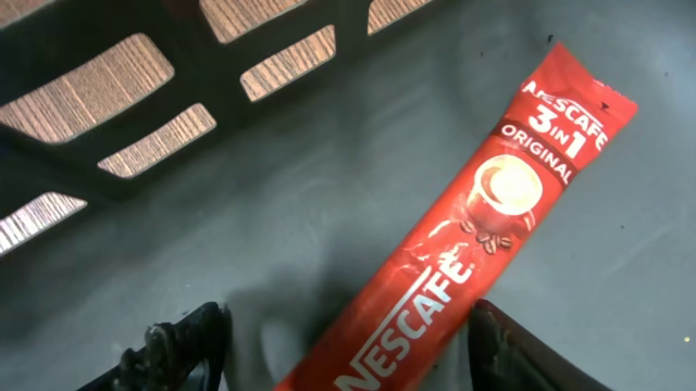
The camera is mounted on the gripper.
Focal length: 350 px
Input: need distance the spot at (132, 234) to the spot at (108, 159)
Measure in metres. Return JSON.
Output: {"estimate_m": 0.027}
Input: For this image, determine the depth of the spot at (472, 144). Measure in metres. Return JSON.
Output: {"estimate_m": 0.110}
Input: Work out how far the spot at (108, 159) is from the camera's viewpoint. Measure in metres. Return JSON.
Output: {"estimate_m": 0.081}
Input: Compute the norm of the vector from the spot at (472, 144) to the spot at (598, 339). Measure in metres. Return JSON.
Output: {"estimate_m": 0.070}
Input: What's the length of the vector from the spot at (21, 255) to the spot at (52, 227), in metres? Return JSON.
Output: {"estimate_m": 0.011}
